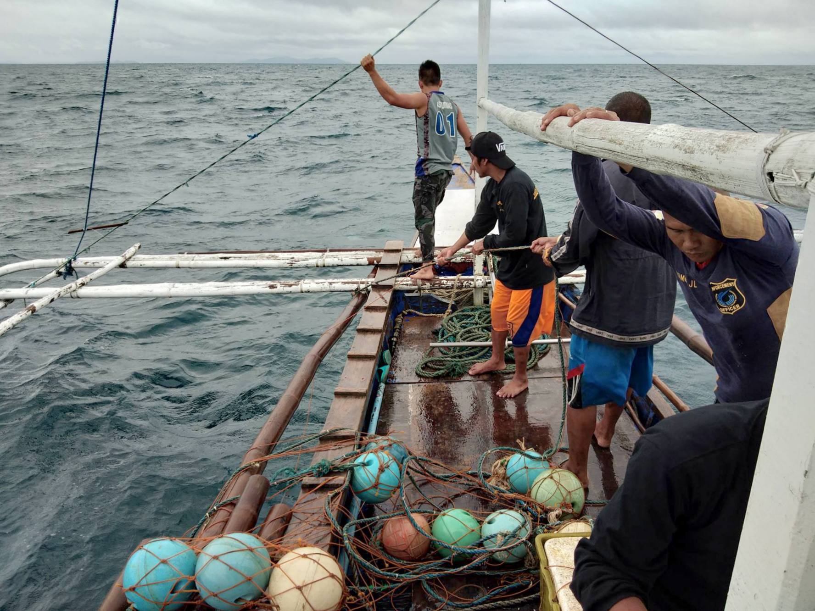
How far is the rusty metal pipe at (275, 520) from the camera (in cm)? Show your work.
Edges: (284, 503), (267, 541)
True size ≈ 19.6 cm
Apparent size = √((284 − 267)² + (541 − 503)²) = 42 px
Focal length ≈ 580 px
Depth = focal length × true size ÷ apparent size = 580 × 19.6 ÷ 42 = 270.7 cm
